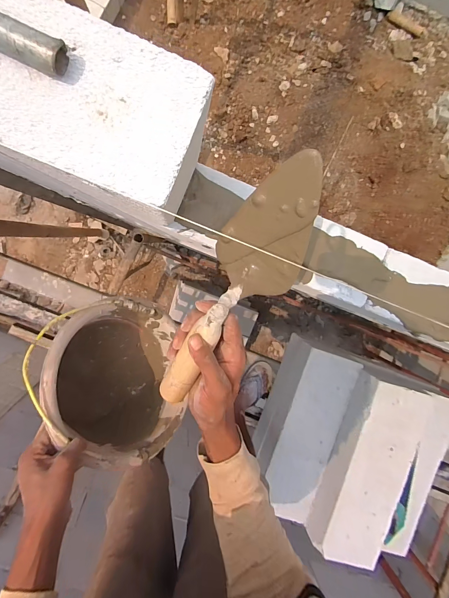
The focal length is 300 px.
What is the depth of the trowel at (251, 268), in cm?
33.1
